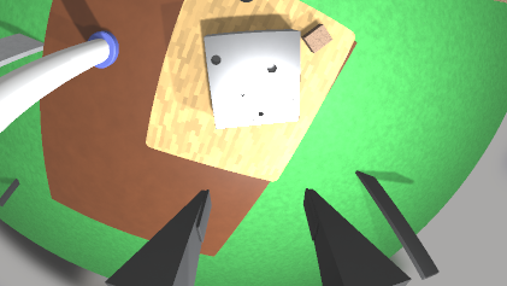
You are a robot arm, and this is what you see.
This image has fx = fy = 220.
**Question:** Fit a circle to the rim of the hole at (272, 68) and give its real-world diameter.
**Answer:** 2 centimetres

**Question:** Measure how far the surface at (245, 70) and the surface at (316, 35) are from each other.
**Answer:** 18 centimetres

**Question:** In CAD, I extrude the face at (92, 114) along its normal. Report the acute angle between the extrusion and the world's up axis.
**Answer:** 0 deg

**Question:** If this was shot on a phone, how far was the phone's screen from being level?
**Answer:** 33 deg

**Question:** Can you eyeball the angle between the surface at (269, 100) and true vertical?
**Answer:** 90 deg

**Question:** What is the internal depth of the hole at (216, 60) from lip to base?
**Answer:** 3 centimetres

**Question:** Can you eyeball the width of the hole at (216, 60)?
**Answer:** 2 centimetres

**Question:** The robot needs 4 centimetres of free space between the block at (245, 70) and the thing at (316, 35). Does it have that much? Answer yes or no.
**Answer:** no

